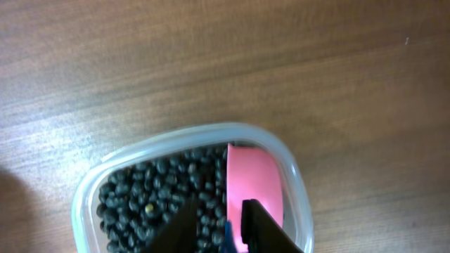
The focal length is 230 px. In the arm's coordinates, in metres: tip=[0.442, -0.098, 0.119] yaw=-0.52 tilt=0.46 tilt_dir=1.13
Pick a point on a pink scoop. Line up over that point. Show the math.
Pink scoop: at (254, 178)
Going straight down, the gripper lands at: (226, 181)
Gap right in the picture: about 0.018 m
Gap up in the picture: about 0.002 m
Picture right, in the arm's axes = (cos(yaw), sin(yaw)) = (cos(-0.52), sin(-0.52)) = (0.868, -0.497)
Picture up, in the arm's axes = (-sin(yaw), cos(yaw)) = (0.497, 0.868)
Move = gap right * picture right + gap up * picture up = 0.018 * (0.868, -0.497) + 0.002 * (0.497, 0.868) = (0.017, -0.007) m
Goal = tip + move = (0.442, -0.098) + (0.017, -0.007) = (0.459, -0.105) m
Distance to move = sqrt(0.017^2 + (-0.007)^2) = 0.018 m
Lined up before the move (within 0.02 m)? 0.018 < 0.02, so yes
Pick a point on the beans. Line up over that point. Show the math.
Beans: at (155, 197)
Going straight down, the gripper lands at: (226, 181)
Gap right in the picture: about -0.052 m
Gap up in the picture: about -0.015 m
Picture right, in the arm's axes = (cos(yaw), sin(yaw)) = (cos(-0.52), sin(-0.52)) = (0.868, -0.497)
Picture up, in the arm's axes = (-sin(yaw), cos(yaw)) = (0.497, 0.868)
Move = gap right * picture right + gap up * picture up = -0.052 * (0.868, -0.497) + (-0.015) * (0.497, 0.868) = (-0.053, 0.013) m
Goal = tip + move = (0.442, -0.098) + (-0.053, 0.013) = (0.389, -0.085) m
Distance to move = sqrt((-0.053)^2 + 0.013^2) = 0.055 m
Lined up before the move (within 0.02 m)? 0.055 >= 0.02, so no
